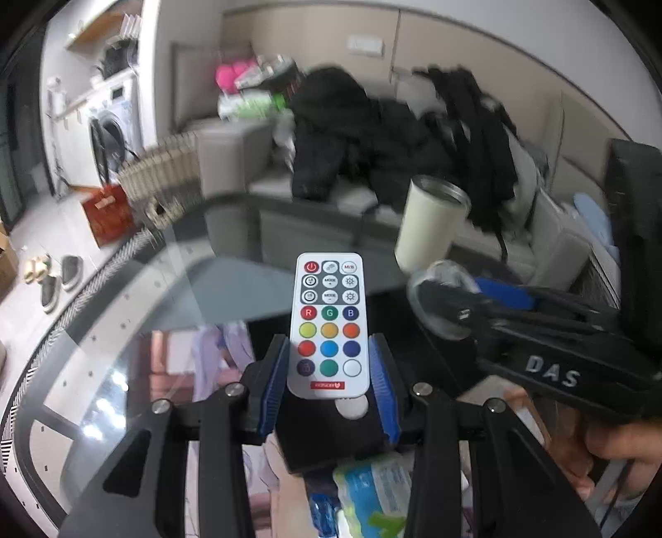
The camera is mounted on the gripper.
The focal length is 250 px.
Prompt: Drawing a vertical divider line midway between the table ahead @ (x=224, y=262) and the white remote @ (x=329, y=324), which side of it is the table ahead @ (x=224, y=262) on, left or right? Return JSON.
Response: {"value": "left"}

Prompt: With the origin at the table ahead @ (x=224, y=262) and x increasing to the left in the image, is the white remote @ (x=329, y=324)'s x coordinate positive or negative? Return JSON.
Response: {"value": "negative"}

